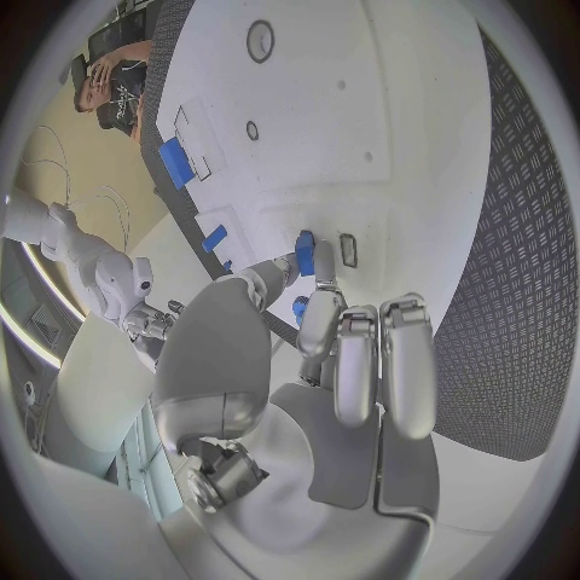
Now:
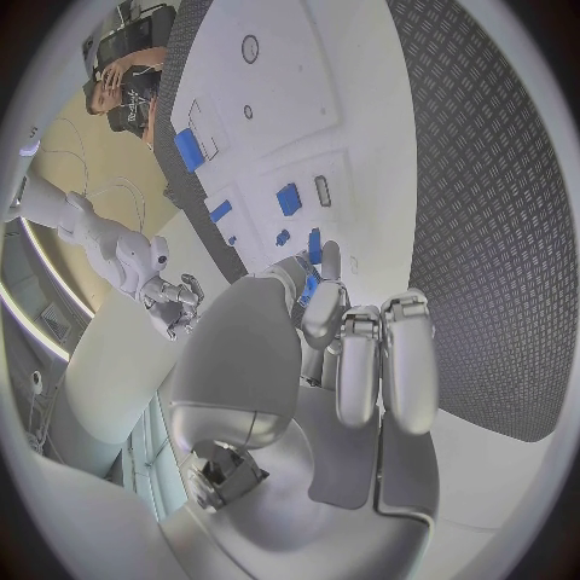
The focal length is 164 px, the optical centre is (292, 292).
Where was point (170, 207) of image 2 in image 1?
[161, 206]
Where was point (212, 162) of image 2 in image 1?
[203, 183]
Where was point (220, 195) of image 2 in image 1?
[214, 217]
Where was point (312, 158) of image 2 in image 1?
[340, 211]
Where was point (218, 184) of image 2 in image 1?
[211, 204]
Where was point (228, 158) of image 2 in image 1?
[224, 181]
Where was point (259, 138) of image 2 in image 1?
[266, 167]
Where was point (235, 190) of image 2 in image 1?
[232, 218]
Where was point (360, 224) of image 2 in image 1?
[388, 291]
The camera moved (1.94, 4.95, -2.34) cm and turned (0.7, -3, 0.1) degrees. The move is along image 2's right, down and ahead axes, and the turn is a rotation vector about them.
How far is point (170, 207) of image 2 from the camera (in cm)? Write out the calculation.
In image 1: (161, 206)
Lens distortion: too large to triangulate
Estimated depth ≈ 203.2 cm
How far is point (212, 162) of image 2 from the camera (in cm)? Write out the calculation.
In image 1: (203, 183)
Lens distortion: too large to triangulate
Estimated depth ≈ 22.3 cm
